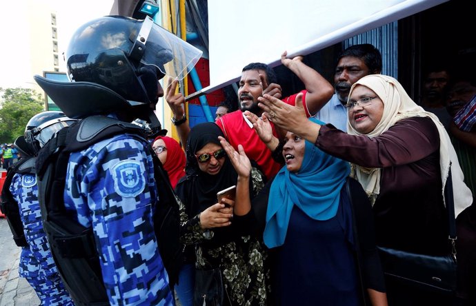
The distance from point (383,192) to the teal hijab at (304,191) is 25.1 centimetres.
In this image, the depth of the black sunglasses is roughly 129.7 centimetres.
Point (434,86) has a depth from the camera of 156.2 centimetres.
Measured from the camera, point (241,131) is 158.5 centimetres away.
The distance from the camera to the black riot helmet at (119,67) comes out to 90.3 centimetres.
The teal hijab at (304,191) is at a depth of 109.0 centimetres.
In this image, the depth of the man in red shirt at (248,101) is roughly 159.6 centimetres.
Along the camera's viewing axis, the cream white hijab at (390,118) is 103.0 centimetres out.
